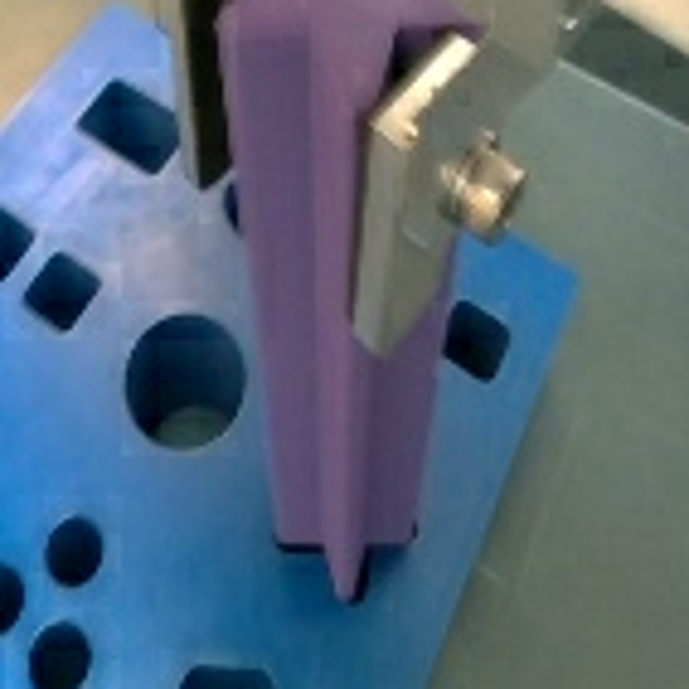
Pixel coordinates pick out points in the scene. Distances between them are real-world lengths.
* **measured distance the spot at pixel <128, 133> to the spot at pixel <395, 633>:** 8 inches
* **deeper object, the spot at pixel <497, 458> vs the spot at pixel <128, 133>:** the spot at pixel <128, 133>
* **camera depth of the spot at pixel <676, 240>:** 15 inches
* **the spot at pixel <278, 12>/the spot at pixel <395, 633> closer to camera:** the spot at pixel <278, 12>
* **the spot at pixel <191, 400> depth estimate:** 12 inches
* **the spot at pixel <497, 458> ↔ the spot at pixel <278, 12> distance:** 7 inches
* **the spot at pixel <672, 599> camera depth:** 12 inches
